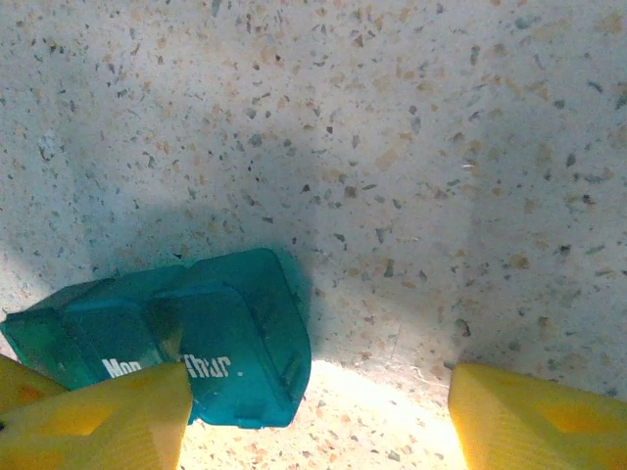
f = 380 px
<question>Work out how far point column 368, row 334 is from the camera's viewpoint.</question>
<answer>~9.9 cm</answer>
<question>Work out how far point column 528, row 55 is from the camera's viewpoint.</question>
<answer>~7.6 cm</answer>
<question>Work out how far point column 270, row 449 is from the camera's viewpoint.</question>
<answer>~11.9 cm</answer>
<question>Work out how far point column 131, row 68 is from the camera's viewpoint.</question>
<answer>~11.2 cm</answer>
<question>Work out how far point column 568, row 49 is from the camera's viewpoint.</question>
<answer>~7.3 cm</answer>
